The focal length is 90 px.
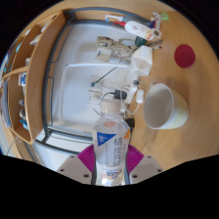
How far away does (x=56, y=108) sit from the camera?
0.517 meters

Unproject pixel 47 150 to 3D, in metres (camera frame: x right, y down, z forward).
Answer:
(-0.671, 0.450, 0.634)

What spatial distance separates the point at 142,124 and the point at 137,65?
0.233 metres

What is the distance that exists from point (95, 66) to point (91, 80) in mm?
89

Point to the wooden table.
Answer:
[191,132]

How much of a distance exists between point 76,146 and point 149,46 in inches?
33.03

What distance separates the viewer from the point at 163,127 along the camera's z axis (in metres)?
0.123

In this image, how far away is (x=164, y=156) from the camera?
0.550ft

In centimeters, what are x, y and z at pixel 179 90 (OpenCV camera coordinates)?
(17.9, -4.8, 16.0)

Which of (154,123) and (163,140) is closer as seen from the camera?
(154,123)

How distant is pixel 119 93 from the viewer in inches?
16.80

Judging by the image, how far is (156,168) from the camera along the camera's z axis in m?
0.062

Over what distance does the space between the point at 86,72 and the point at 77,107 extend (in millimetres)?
232

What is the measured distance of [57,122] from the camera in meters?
0.549

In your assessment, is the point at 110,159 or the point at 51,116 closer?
the point at 110,159

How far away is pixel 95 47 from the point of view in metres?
0.432

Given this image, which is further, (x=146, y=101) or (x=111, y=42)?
(x=111, y=42)

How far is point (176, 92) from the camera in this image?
0.124 m
